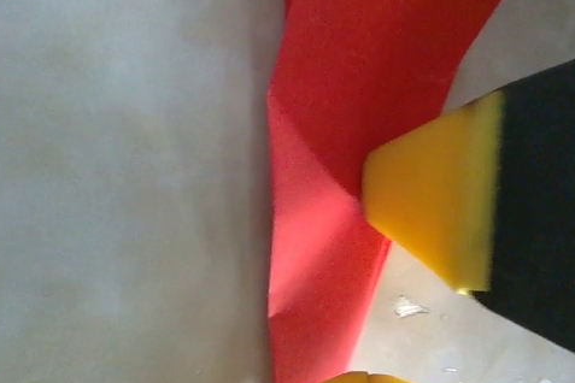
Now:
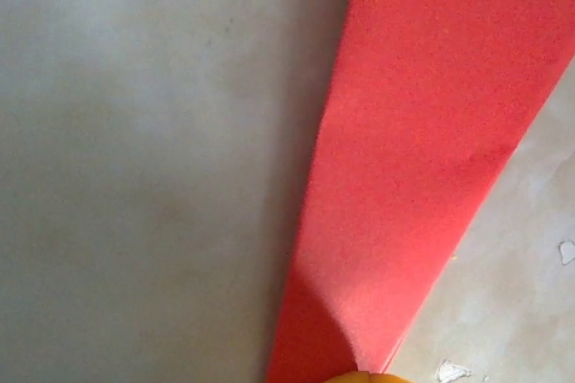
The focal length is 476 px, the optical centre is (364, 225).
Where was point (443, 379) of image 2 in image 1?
[400, 313]
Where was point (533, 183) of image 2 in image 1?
hidden
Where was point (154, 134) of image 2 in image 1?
[128, 74]
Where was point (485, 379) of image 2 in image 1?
[444, 318]
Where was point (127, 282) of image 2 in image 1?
[107, 198]
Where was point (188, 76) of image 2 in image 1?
[156, 27]
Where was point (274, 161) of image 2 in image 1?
[233, 103]
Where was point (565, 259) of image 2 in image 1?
hidden
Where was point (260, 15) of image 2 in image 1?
out of view
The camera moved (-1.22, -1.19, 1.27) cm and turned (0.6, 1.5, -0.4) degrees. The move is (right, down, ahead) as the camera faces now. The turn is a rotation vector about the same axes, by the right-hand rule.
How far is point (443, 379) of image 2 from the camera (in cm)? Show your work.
Match in image 1: (400, 313)
Lens distortion: small
Without the rotation = (400, 313) rotated by (-0.6, -1.5, 0.4) degrees = (387, 318)
Parallax in y = 318 - 379 = -61 px
Pixels from centre = 318 - 225 = 93 px
Depth = (focal length * move down - pixels from centre * move ahead) / parallax = (476 * (-1.19) - 93 * 1.27) / (-61) = (-566.44 - 118.11) / (-61) = -684.55 / (-61) = 11.2 cm
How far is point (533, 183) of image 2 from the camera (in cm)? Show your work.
Match in image 1: hidden, so can't triangulate
Estimated depth ≈ 11.8 cm
